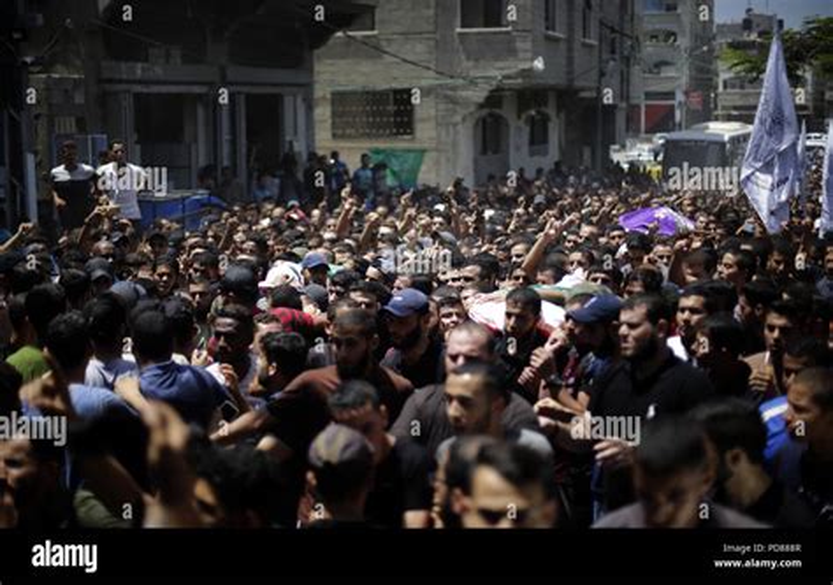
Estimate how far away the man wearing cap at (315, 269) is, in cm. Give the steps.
Edges: (316, 250), (316, 284)
Real size: about 22.8 cm
Apparent size = 284 - 250 = 34 px
Focal length: about 1230 px
Distance from the camera = focal length * real size / apparent size = 1230 * 22.8 / 34 = 824.8 cm
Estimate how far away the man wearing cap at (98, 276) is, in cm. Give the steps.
Edges: (95, 257), (103, 292)
Real size: about 21.7 cm
Apparent size = sqrt((103 - 95)^2 + (292 - 257)^2) = 36 px
Distance from the camera = focal length * real size / apparent size = 1230 * 21.7 / 36 = 741.4 cm
